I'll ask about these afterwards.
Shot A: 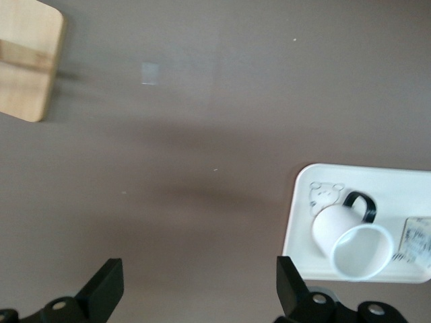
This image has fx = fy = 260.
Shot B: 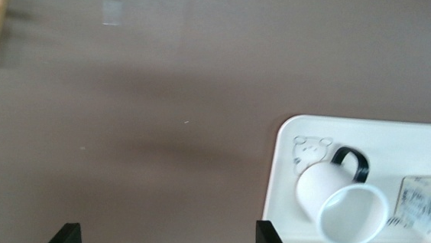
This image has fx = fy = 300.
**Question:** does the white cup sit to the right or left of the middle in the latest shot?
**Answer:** right

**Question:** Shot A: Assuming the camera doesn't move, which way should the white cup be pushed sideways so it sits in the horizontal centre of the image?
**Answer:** left

